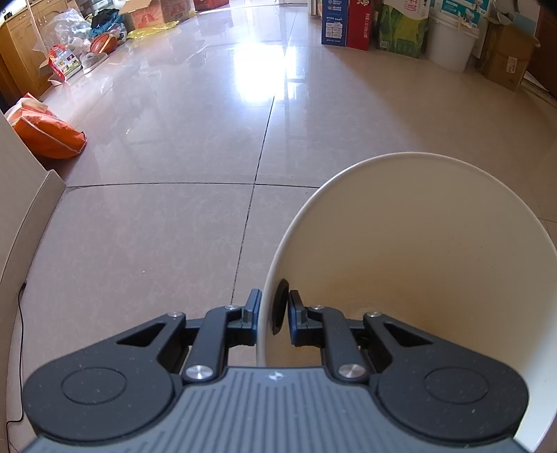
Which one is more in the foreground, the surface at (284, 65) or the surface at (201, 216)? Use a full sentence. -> Out of the surface at (284, 65) and the surface at (201, 216), closest to the camera is the surface at (201, 216).
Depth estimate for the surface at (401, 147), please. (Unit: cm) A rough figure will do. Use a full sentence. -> The image puts the surface at (401, 147) at a depth of 54 cm.
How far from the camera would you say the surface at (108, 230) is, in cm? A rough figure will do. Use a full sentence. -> Along the camera's viewing axis, the surface at (108, 230) is 47 cm out.
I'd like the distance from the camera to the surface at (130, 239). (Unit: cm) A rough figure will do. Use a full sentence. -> From the viewpoint of this photo, the surface at (130, 239) is 45 cm away.
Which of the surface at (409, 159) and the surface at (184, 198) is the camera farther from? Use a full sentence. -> Given the surface at (409, 159) and the surface at (184, 198), the farther one from the lens is the surface at (184, 198).
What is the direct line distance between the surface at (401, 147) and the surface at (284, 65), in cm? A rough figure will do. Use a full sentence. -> A string stretched from the surface at (401, 147) to the surface at (284, 65) would measure 52 cm.
